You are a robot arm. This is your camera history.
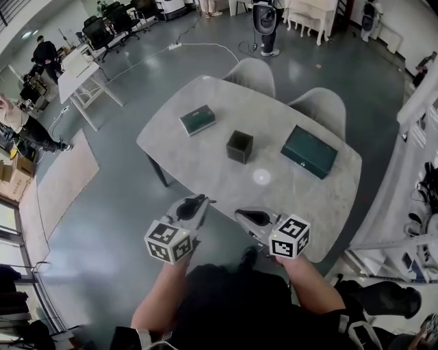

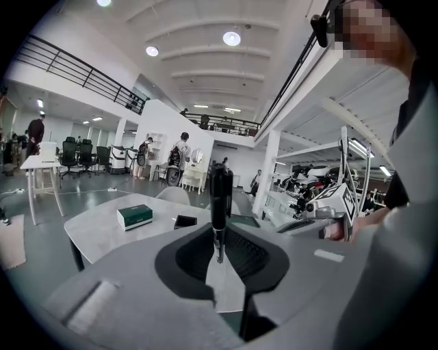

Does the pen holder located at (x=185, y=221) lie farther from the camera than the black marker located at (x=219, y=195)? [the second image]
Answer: Yes.
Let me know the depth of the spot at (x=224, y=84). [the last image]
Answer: 5.26 metres or so.
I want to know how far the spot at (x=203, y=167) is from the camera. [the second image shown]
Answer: Roughly 3.89 metres.
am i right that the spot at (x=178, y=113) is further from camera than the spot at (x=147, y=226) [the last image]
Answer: Yes.
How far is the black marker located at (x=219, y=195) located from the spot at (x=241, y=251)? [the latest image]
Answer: Looks like 0.05 metres.
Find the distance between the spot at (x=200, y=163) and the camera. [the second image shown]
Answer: The depth is 3.90 metres.
